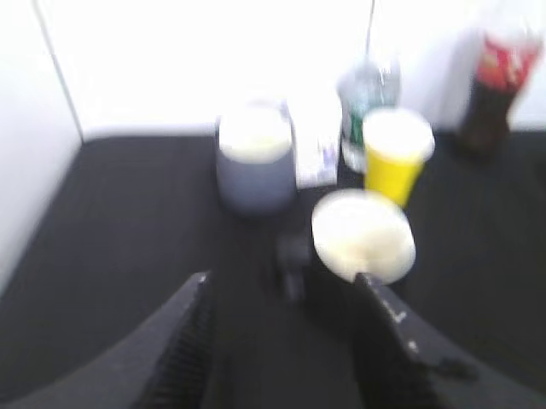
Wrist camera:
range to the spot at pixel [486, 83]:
48.3 cm
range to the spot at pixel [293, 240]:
45.0 cm
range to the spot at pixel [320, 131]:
47.7 cm
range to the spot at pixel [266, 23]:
51.9 cm
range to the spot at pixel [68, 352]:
35.6 cm
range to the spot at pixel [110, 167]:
54.7 cm
